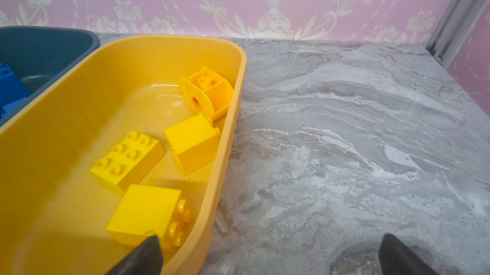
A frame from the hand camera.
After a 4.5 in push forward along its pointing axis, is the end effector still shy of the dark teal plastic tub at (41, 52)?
Yes
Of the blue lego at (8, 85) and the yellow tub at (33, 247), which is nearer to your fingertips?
The yellow tub
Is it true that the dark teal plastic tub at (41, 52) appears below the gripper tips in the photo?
No
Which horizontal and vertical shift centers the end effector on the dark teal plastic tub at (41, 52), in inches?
11 in to the left and 1 in up
